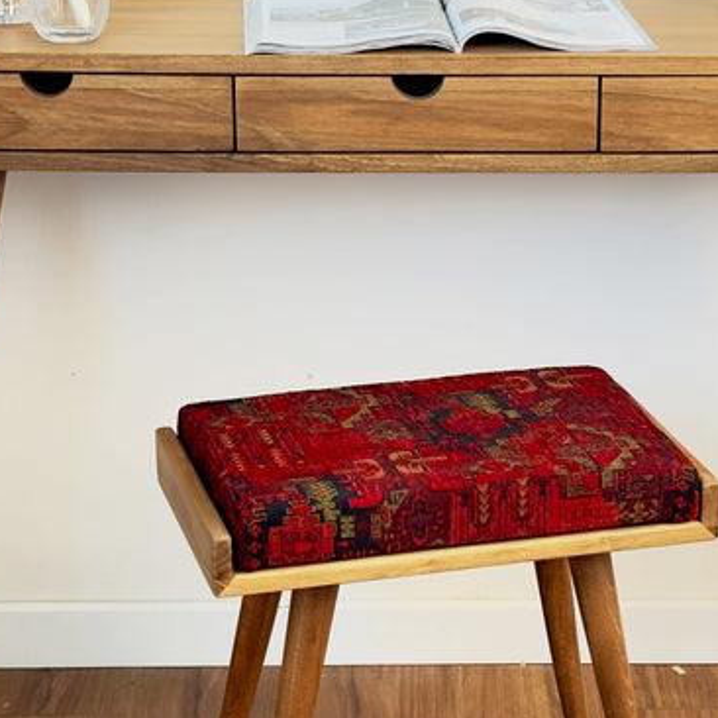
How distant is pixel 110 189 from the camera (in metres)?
2.33

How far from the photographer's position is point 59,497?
2.47m

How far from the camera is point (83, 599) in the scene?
8.28 feet

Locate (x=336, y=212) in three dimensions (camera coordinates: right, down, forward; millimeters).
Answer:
(-27, -180, 2335)

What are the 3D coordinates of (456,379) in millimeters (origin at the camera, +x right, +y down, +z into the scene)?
(105, 22, 2044)

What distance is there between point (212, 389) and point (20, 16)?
55cm

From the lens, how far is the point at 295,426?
1917 mm

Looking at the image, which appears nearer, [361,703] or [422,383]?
[422,383]

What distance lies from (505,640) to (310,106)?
2.84ft

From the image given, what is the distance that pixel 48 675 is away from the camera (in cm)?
251

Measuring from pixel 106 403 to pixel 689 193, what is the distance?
2.56ft

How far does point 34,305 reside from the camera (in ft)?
7.81

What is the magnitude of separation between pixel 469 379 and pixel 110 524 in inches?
25.7

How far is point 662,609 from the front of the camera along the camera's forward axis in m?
2.50

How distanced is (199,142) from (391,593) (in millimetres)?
781

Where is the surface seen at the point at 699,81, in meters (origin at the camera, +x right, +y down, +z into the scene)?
(0.36, -0.29, 1.97)

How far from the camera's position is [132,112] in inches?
78.0

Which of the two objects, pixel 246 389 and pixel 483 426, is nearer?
pixel 483 426

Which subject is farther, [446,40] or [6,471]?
[6,471]

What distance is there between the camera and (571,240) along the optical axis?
2346mm

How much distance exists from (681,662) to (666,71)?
90cm
